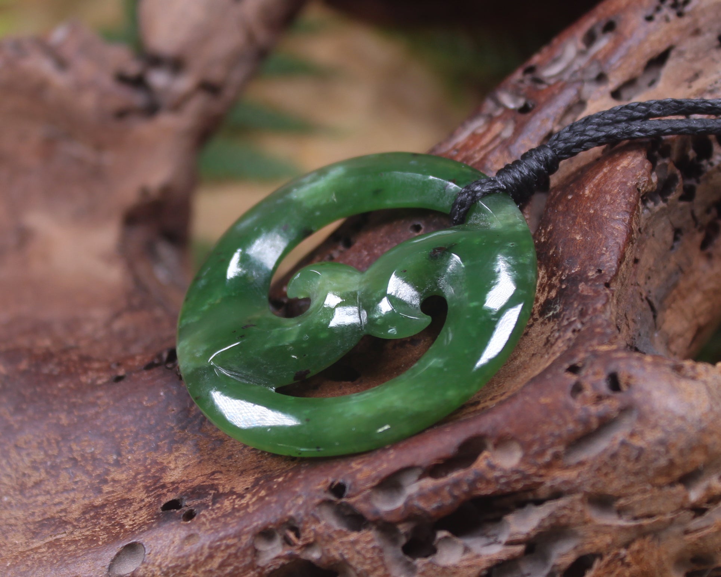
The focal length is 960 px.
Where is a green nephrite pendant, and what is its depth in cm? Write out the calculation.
Position in the image: (353, 308)
Edge pixels: (186, 383), (529, 233)
Apparent span = √((529 - 186)² + (383 - 233)²) = 374 px
True span ≈ 4.1 cm
Depth = focal length · true span / apparent span = 960 · 4.1 / 374 = 10.5 cm
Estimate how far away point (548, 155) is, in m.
0.111
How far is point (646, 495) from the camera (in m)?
0.094
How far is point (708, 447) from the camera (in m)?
0.093
